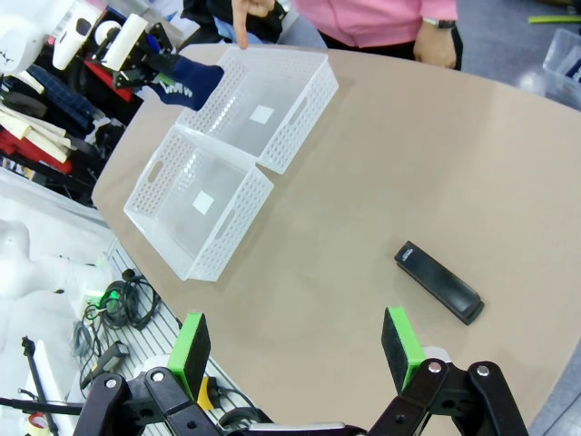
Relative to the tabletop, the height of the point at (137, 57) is 26.6 cm.
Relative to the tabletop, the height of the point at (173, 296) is 0.0 cm.
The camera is 40.8 cm above the tabletop.
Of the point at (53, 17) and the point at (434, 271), the point at (53, 17) is higher.
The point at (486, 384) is 29.9 cm above the tabletop.
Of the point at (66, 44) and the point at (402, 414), the point at (402, 414) is lower.
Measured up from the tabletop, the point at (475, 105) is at 0.0 cm.
